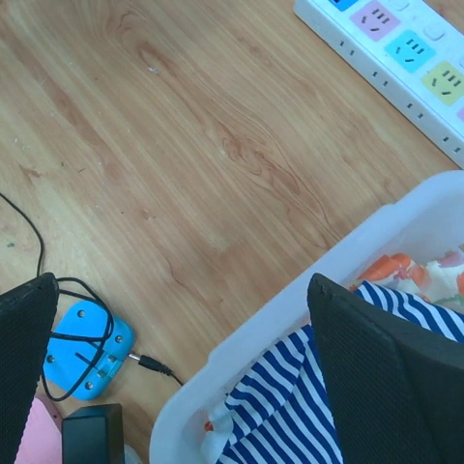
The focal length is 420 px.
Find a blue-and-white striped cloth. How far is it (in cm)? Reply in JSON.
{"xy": [272, 420], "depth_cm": 26.3}
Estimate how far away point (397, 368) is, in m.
0.08
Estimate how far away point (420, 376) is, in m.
0.07
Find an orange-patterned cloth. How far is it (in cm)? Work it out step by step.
Pixel: (442, 280)
Opposite edges: (442, 306), (460, 255)
Apparent span = sqrt((460 - 442)^2 + (306 - 255)^2) = 54 px
Physical span ≈ 3.7 cm
Distance = focal length * physical span / apparent span = 420 * 3.7 / 54 = 28.8 cm
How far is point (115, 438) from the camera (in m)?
0.28
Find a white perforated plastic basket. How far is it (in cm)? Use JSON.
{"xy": [462, 213], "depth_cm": 26.1}
